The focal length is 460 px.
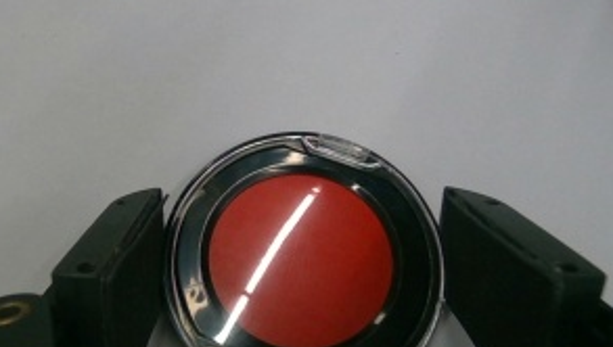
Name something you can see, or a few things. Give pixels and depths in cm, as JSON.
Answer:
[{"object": "round red-and-black disc", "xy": [306, 262], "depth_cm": 8.4}]

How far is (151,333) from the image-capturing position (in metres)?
0.082

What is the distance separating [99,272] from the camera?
0.198 ft

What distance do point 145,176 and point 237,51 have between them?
1.92 inches

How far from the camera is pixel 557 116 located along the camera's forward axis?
0.137 m

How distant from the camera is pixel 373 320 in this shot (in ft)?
0.268

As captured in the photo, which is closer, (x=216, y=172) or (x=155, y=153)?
(x=216, y=172)

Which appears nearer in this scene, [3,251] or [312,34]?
[3,251]

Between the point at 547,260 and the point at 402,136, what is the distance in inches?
2.46

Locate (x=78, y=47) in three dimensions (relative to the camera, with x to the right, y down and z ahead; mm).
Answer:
(-69, -39, 132)

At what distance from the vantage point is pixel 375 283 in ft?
0.278

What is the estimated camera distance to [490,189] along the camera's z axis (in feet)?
0.406

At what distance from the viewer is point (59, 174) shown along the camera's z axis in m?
0.112

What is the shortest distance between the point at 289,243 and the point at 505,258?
0.118 feet

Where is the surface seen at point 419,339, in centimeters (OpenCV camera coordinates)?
(2.0, 3.0, 8.3)

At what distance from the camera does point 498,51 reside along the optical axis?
0.479ft

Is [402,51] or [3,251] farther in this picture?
[402,51]

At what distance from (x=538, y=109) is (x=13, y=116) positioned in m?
0.148
